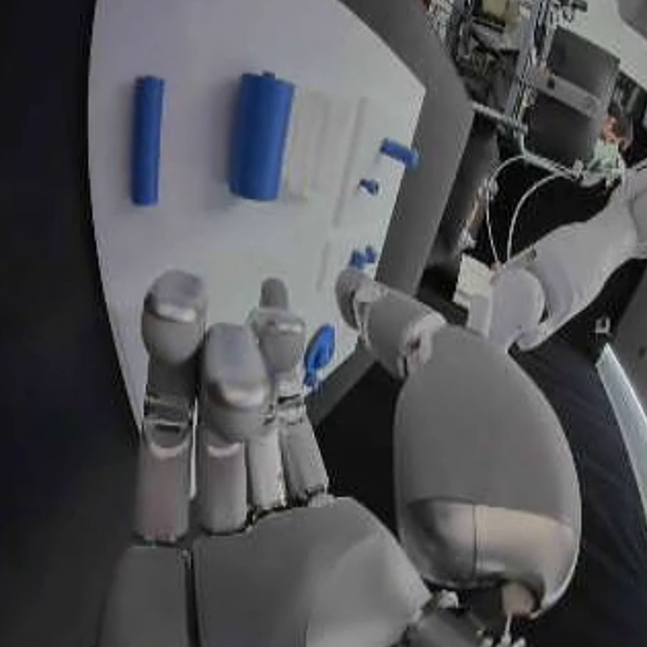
* **the cylinders longest visible dimension:** 5.7 centimeters
